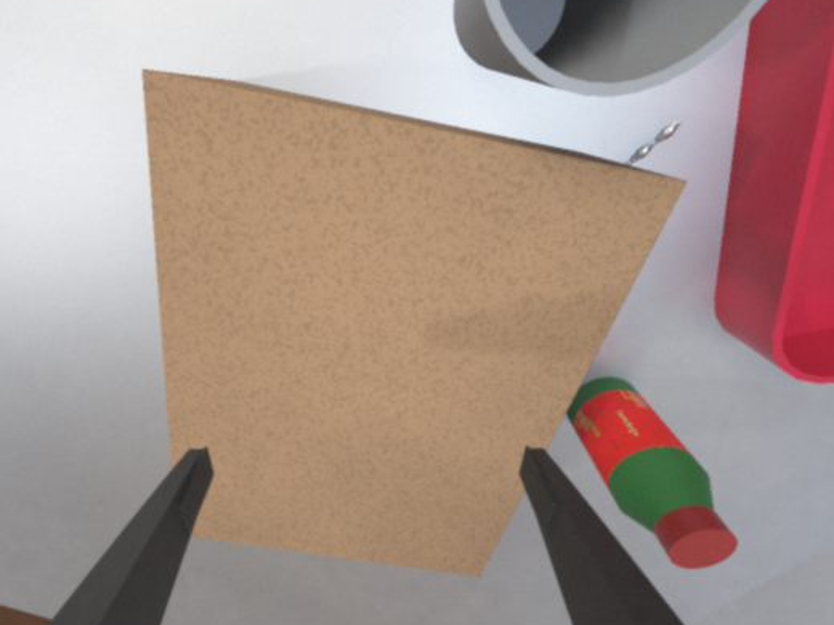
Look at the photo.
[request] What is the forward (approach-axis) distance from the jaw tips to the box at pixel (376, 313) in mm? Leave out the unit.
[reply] 64
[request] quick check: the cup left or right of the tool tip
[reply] right
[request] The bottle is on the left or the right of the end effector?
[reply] right
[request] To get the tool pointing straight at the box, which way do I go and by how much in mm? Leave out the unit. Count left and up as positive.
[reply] (-3, +13)
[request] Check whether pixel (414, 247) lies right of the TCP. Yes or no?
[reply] Yes
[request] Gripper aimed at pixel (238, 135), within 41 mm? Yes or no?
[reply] No
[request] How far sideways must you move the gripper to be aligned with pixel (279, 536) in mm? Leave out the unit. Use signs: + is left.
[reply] +49
